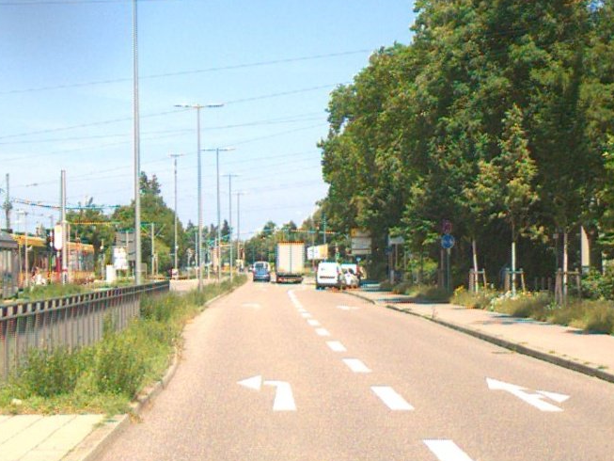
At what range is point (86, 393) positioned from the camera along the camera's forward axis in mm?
15759

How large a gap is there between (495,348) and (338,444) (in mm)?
16546

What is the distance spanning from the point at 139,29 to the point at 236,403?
26.4 meters

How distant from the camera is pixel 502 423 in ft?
48.6

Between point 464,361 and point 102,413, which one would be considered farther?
point 464,361

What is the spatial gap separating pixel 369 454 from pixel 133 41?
3079cm

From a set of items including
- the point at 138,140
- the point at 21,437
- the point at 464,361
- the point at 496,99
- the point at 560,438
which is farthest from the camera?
the point at 496,99

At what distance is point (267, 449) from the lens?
12.6m

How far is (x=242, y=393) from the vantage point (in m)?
18.0

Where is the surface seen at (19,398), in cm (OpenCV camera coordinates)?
(-290, 160, 1522)

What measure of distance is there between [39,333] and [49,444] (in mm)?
6985

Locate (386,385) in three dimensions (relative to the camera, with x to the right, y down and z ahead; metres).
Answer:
(1.03, 1.90, 19.56)

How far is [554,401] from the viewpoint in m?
17.5

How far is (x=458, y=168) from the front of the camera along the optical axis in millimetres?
59139

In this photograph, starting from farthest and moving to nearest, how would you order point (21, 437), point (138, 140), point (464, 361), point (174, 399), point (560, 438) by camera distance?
1. point (138, 140)
2. point (464, 361)
3. point (174, 399)
4. point (560, 438)
5. point (21, 437)

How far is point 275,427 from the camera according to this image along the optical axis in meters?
14.3

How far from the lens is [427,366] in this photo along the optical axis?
77.0 feet

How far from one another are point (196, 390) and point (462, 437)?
578cm

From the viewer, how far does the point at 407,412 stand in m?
15.8

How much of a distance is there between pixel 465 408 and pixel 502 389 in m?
2.56

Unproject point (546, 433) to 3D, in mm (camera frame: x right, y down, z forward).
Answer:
(2210, 1775, 13942)

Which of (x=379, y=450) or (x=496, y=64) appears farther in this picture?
(x=496, y=64)

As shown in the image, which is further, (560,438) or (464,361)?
(464,361)
